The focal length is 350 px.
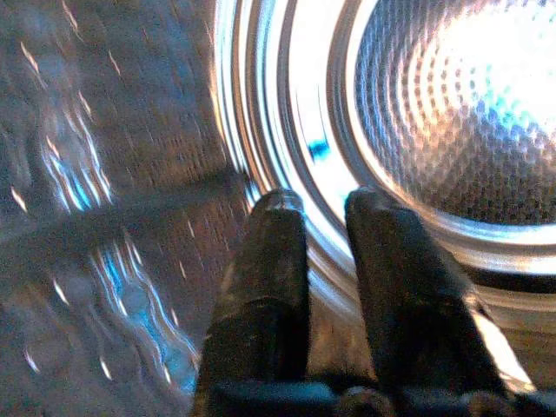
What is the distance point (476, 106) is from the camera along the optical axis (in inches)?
15.30

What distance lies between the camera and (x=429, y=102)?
41.3 cm

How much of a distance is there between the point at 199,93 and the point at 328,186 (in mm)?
203

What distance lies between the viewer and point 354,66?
437mm

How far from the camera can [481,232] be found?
1.350 ft

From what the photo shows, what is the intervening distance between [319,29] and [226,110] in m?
0.152

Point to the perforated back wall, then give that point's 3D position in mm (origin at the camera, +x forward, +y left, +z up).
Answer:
(451, 113), at (404, -200, 106)

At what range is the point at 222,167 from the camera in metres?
0.471

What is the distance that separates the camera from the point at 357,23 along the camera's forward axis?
1.381ft

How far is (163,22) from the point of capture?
38.5 centimetres

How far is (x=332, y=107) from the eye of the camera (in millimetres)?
453

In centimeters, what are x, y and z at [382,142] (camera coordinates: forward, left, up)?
(44.9, -13.4, 7.9)

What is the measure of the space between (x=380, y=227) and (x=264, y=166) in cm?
40.7

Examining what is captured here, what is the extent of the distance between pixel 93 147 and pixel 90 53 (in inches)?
3.49

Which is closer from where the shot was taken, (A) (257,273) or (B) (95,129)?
(A) (257,273)

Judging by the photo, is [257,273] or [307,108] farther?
[307,108]

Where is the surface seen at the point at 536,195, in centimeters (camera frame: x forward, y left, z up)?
(37.8, -27.9, 1.1)
